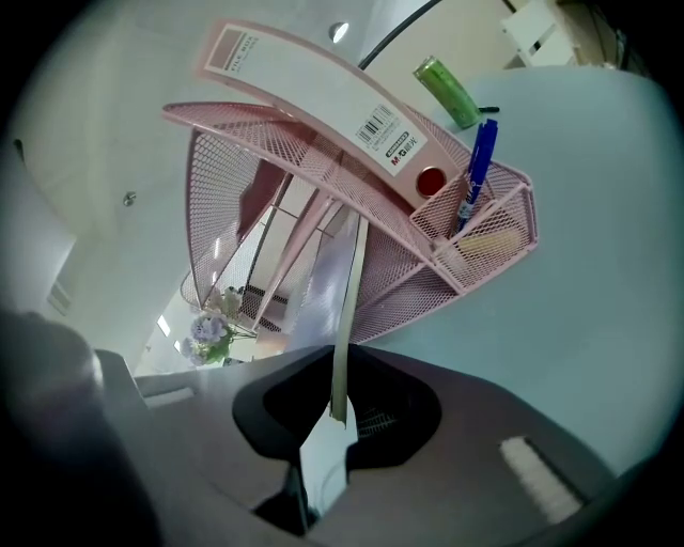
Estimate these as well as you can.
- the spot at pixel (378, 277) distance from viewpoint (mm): 147
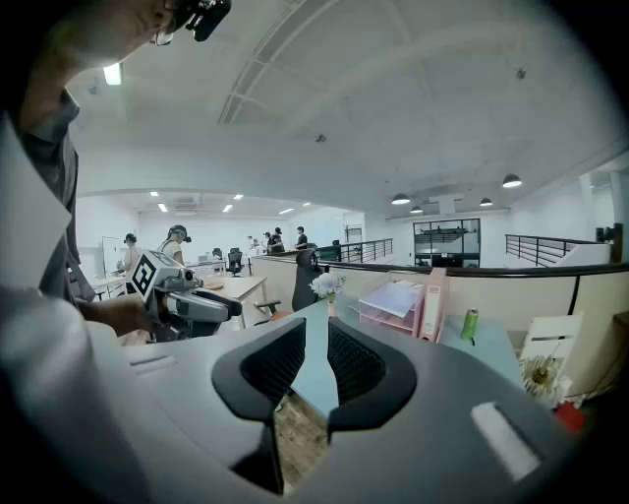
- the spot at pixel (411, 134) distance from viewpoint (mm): 2537
